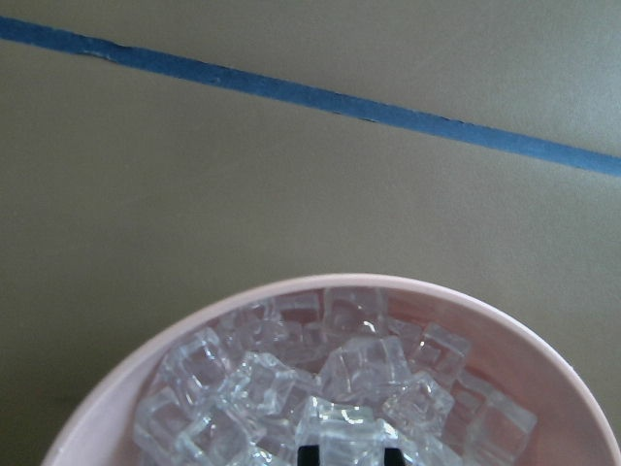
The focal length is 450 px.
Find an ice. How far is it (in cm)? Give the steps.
Location: (441, 353)
Endpoints: (431, 372), (450, 333)
Apparent size = √((450 − 431)² + (372 − 333)²) = 43 px
Actual size ≈ 1.9 cm
Depth = focal length × actual size / apparent size = 450 × 1.9 / 43 = 19.9 cm
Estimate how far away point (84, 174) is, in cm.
21.8
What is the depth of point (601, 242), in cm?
24.9
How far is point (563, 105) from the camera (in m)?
0.24
